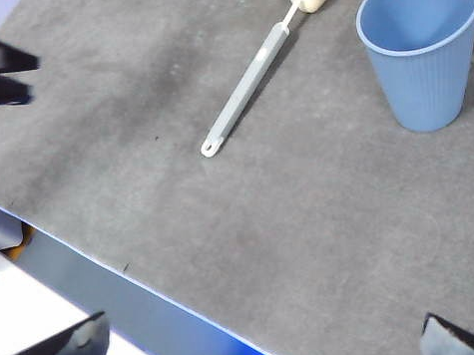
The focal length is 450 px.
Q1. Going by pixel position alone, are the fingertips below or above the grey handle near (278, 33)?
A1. below

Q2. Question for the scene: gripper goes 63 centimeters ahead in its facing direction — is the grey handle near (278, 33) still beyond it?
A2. no

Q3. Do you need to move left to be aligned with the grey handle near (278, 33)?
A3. no

